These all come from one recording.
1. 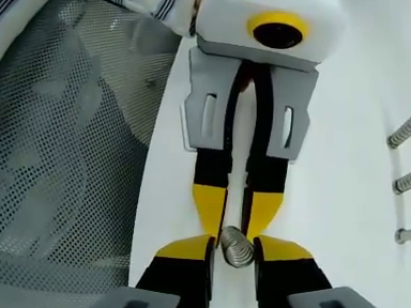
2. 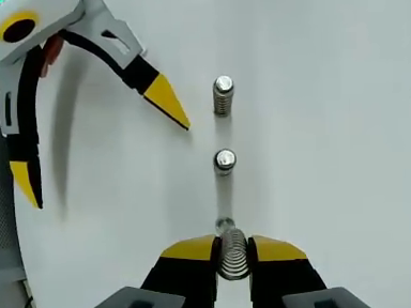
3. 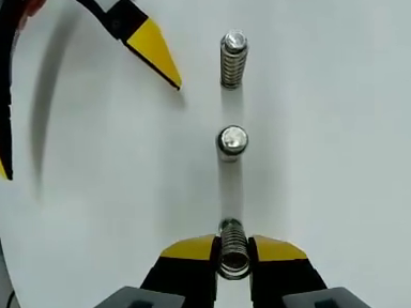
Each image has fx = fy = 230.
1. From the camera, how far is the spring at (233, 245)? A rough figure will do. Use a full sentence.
Relative to the camera, the spring at (233, 245) sits at a depth of 11 cm.
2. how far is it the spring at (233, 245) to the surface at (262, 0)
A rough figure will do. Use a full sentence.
Measured in 3D, the distance from the spring at (233, 245) to the surface at (262, 0) is 20 cm.
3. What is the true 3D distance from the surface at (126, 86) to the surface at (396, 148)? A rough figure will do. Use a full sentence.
The estimated distance from the surface at (396, 148) to the surface at (126, 86) is 24 cm.
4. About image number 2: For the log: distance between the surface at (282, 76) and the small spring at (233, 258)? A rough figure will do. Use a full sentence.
Measured in 3D, the distance from the surface at (282, 76) to the small spring at (233, 258) is 18 cm.
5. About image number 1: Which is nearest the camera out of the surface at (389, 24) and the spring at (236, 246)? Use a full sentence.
Of the surface at (389, 24) and the spring at (236, 246), the camera is closer to the spring at (236, 246).
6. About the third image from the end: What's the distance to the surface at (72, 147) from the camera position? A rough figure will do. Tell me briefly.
The surface at (72, 147) is at a depth of 20 cm.
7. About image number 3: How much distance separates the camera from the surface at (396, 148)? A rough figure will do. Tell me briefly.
The surface at (396, 148) is at a depth of 15 cm.
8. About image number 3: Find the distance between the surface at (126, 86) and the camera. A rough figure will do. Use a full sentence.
Seen from the camera, the surface at (126, 86) lies at a depth of 17 cm.
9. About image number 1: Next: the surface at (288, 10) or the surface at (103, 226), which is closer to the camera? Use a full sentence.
Comparing how far the surface at (288, 10) and the surface at (103, 226) are from the camera, the nearer is the surface at (288, 10).
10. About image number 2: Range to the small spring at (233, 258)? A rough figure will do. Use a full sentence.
The distance from the camera to the small spring at (233, 258) is 10 cm.
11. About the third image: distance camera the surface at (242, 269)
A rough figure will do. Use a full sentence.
The distance from the camera to the surface at (242, 269) is 10 cm.
